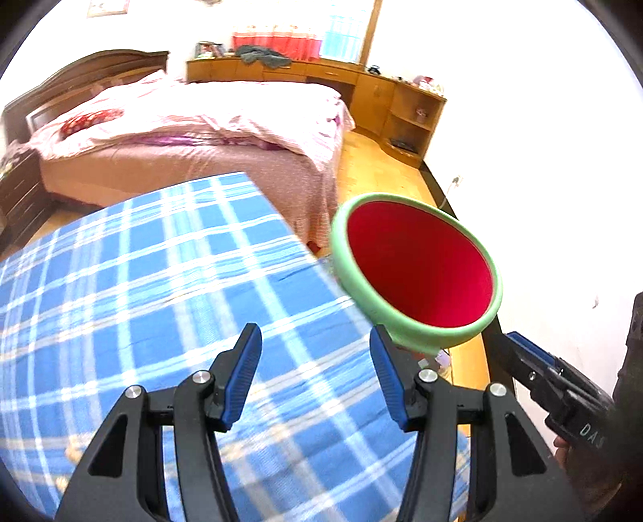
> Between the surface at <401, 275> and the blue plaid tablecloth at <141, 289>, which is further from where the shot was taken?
The surface at <401, 275>
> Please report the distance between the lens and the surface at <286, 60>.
2176 mm
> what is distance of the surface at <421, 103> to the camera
1962 mm
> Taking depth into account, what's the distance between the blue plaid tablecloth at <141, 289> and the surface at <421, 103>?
2720 mm
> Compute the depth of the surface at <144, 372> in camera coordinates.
157 mm
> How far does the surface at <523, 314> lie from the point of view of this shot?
736 mm
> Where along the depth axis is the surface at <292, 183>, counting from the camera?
754 mm
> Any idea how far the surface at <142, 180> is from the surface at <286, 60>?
2566 mm
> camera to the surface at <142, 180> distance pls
764 mm
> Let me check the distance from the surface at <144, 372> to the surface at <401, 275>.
427 mm
